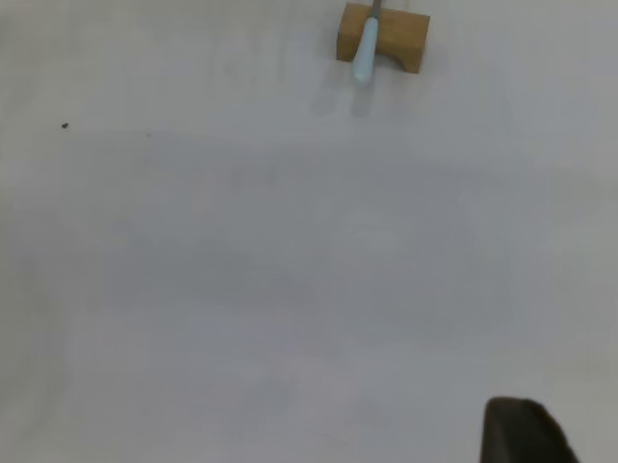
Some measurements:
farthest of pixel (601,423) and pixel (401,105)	pixel (401,105)
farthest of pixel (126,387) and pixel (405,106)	pixel (405,106)
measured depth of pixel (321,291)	0.498 m
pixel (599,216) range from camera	0.525 m
